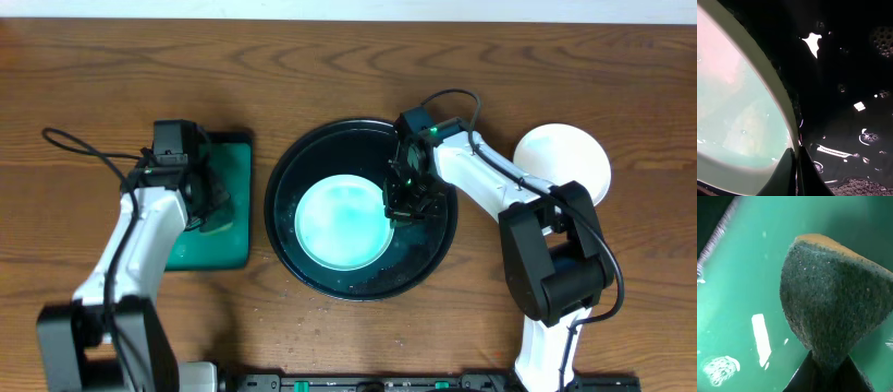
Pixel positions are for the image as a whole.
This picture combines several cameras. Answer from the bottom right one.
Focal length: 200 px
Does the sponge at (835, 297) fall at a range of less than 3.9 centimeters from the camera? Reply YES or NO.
NO

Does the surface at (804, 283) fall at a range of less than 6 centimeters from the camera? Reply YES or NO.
NO

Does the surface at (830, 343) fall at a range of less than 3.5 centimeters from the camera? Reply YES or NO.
NO

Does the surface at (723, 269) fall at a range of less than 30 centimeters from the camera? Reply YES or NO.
YES

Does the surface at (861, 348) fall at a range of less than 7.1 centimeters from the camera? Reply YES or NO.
NO

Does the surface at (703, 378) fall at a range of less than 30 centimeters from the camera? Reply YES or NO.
YES

